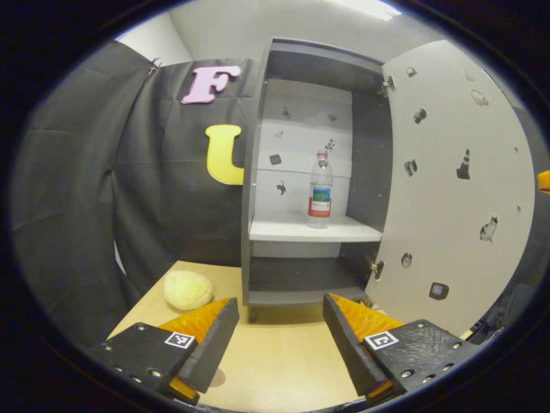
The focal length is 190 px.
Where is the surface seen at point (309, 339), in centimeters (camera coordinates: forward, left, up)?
(40.7, -9.9, -45.3)

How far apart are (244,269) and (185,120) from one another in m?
0.820

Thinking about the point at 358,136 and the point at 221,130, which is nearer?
the point at 358,136

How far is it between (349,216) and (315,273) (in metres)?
0.272

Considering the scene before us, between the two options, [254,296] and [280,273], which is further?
[280,273]

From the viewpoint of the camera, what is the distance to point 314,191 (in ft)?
1.567

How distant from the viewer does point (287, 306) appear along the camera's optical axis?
1.396 ft

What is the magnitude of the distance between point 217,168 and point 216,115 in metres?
0.317

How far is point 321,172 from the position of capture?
479 mm

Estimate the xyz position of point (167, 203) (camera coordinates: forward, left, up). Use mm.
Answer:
(775, 521, 20)

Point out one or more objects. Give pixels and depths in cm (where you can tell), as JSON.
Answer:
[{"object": "cabinet", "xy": [310, 172]}, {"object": "round yellow plush toy", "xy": [187, 289], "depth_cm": 50.3}, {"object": "wooden table", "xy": [282, 355]}]

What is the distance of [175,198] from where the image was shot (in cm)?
77.8

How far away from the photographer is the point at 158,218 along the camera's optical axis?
77.8cm

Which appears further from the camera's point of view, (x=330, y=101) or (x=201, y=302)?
(x=330, y=101)

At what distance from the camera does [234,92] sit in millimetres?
766

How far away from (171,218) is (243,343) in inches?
27.27

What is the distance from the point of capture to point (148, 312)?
16.54 inches

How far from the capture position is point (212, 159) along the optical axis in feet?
2.551
